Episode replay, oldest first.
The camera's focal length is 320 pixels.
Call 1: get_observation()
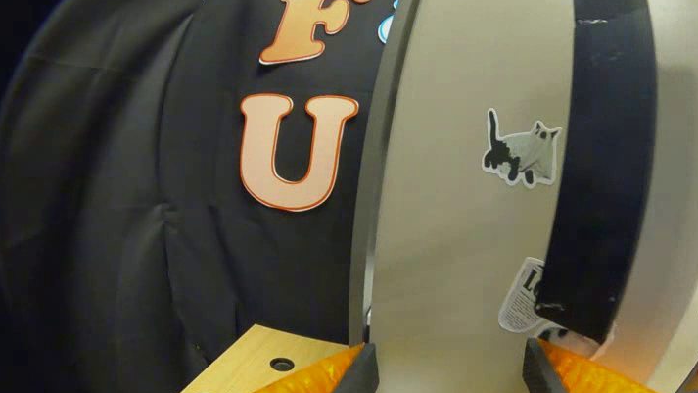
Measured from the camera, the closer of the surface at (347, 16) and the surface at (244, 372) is the surface at (244, 372).
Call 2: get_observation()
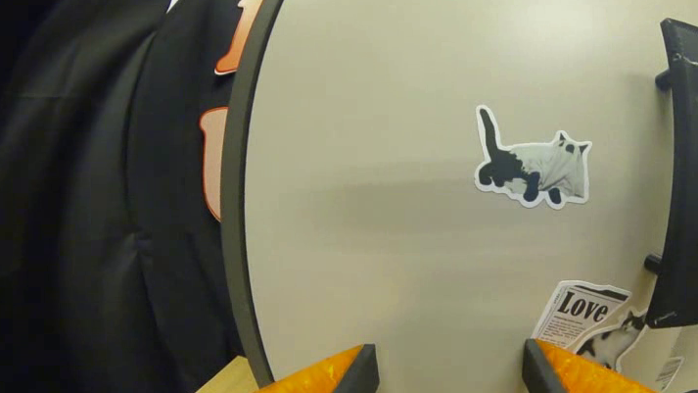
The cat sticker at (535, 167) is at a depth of 11.9 cm.
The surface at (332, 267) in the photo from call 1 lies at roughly 76.6 cm from the camera.
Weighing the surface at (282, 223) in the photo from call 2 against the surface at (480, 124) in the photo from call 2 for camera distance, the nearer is the surface at (480, 124) in the photo from call 2.
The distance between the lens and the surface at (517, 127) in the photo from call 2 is 12.1 cm.
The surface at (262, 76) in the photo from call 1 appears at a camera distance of 76.7 cm.
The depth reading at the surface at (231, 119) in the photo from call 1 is 79.8 cm.
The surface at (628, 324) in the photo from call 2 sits 10.2 cm from the camera.
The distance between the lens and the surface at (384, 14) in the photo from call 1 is 70.3 cm.
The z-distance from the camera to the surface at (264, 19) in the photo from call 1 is 77.4 cm.
